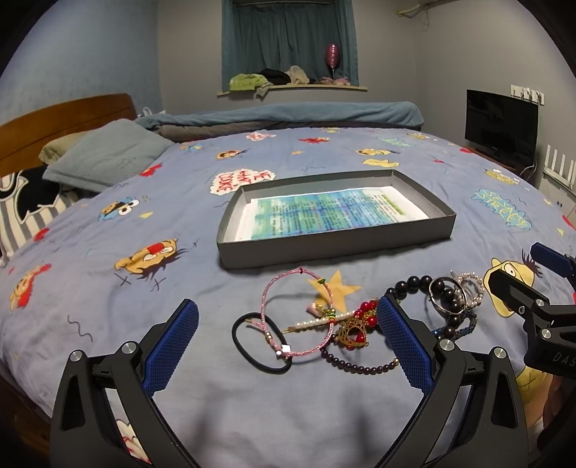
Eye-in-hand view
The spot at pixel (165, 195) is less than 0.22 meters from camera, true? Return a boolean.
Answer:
false
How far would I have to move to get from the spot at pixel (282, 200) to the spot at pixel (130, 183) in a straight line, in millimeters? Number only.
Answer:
523
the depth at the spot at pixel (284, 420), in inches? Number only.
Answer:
4.8
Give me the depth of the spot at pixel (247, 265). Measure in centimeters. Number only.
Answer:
24.0
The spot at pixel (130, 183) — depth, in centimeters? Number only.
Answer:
55.3
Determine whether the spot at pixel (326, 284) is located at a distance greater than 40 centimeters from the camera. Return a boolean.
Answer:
false
